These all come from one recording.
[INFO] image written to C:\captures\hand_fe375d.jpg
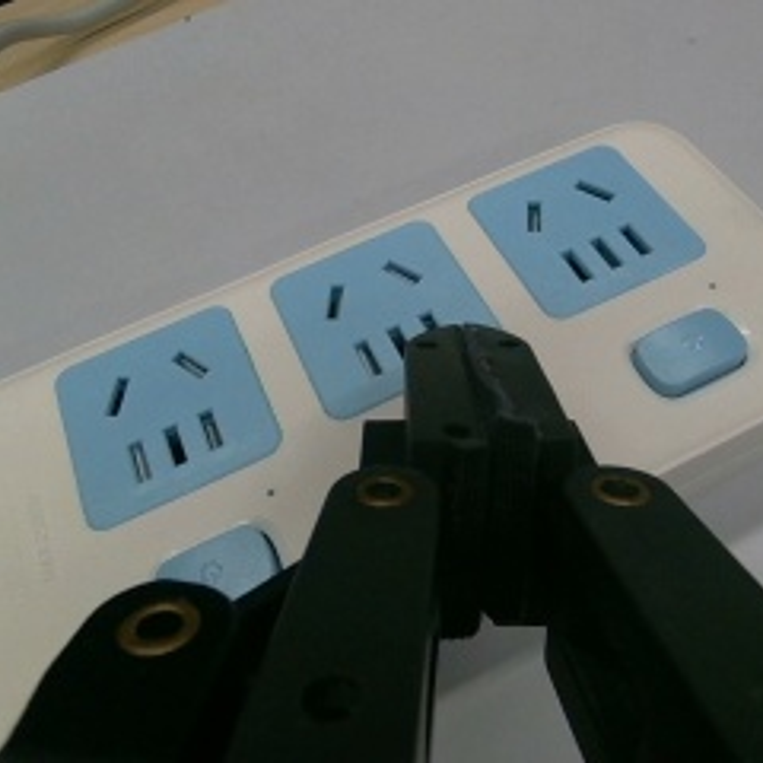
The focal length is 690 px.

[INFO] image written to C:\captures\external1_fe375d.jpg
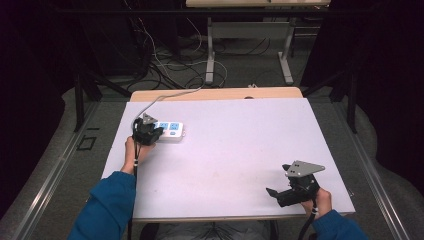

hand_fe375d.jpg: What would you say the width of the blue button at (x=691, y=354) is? About 11 millimeters, judging by the image.
